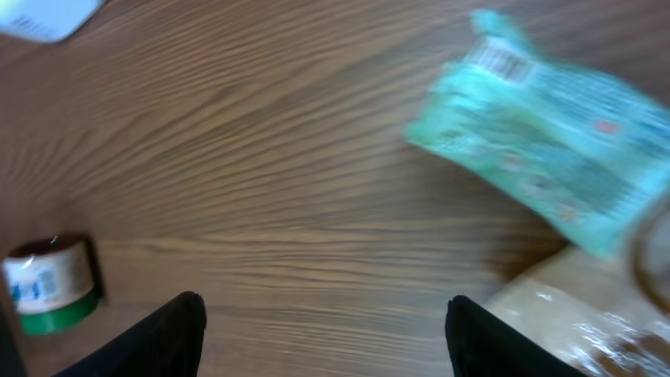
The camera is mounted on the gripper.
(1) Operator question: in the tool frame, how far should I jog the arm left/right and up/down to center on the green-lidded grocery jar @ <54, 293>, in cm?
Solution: Left 28.4 cm; down 17.0 cm
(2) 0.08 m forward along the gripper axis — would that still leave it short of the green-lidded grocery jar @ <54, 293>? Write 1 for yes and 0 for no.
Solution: 1
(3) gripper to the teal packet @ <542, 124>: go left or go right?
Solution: Right
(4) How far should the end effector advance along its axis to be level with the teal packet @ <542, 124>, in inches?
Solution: ~3.9 in
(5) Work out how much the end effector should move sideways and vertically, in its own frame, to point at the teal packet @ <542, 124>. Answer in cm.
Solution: Right 10.7 cm; up 2.9 cm
